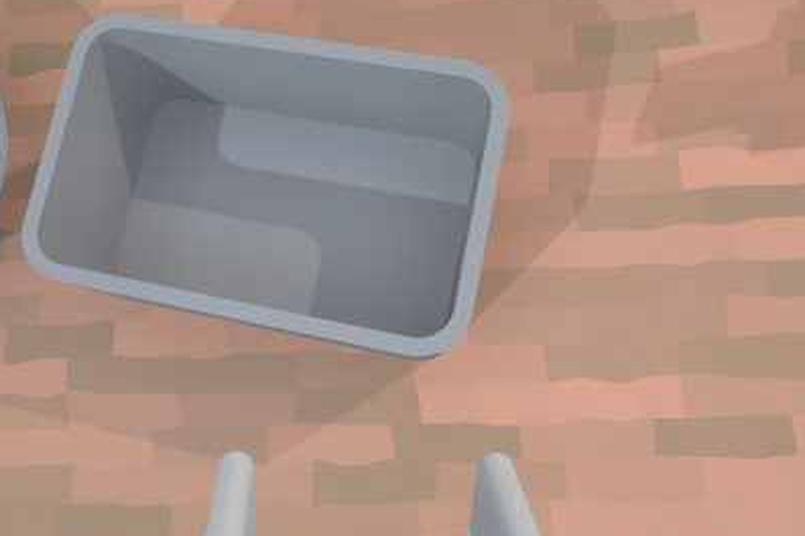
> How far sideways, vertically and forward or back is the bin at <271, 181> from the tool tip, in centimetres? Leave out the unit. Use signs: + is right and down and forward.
-2.8, -0.2, +18.9
